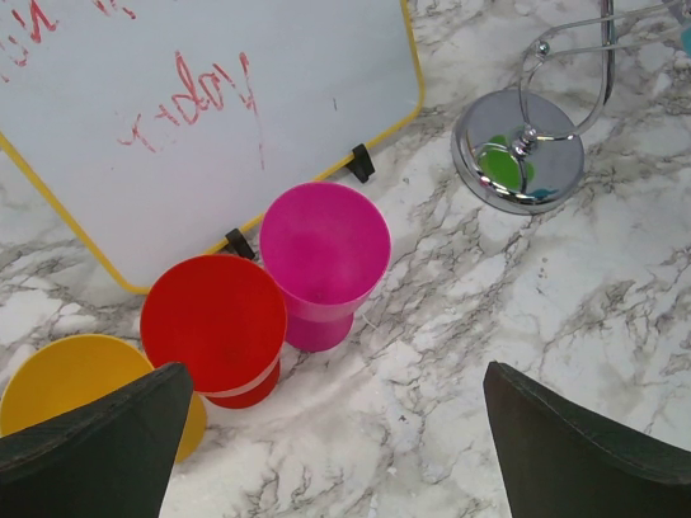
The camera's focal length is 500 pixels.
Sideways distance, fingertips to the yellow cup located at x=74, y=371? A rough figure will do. left: 0.16 m
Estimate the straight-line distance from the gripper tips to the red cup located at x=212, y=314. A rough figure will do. 0.22 m
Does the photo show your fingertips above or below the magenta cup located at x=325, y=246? below
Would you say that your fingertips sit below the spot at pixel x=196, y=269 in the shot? yes
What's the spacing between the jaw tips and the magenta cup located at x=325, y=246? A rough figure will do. 0.25 m
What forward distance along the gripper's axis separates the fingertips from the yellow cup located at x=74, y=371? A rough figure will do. 0.08 m
